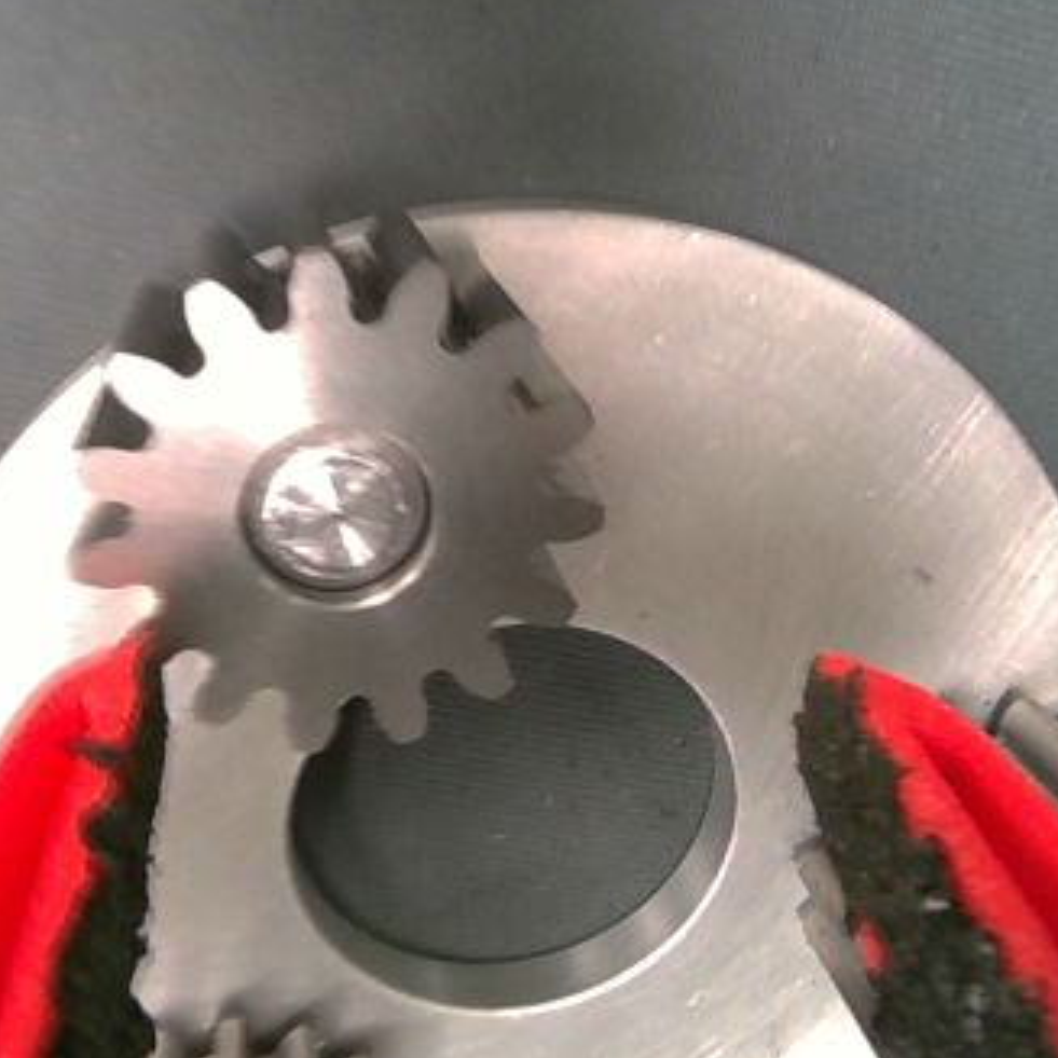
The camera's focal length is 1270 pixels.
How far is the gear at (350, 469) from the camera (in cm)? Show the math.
True span ≈ 3.8 cm
Edge pixels: (166, 636), (520, 317)
Span in pixels = √((520 - 166)² + (636 - 317)²) = 477 px
Distance = focal length · true span / span in pixels = 1270 · 3.8 / 477 = 10.1 cm
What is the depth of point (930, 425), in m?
0.133
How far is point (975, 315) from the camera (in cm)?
13.9
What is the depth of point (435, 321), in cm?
9.5
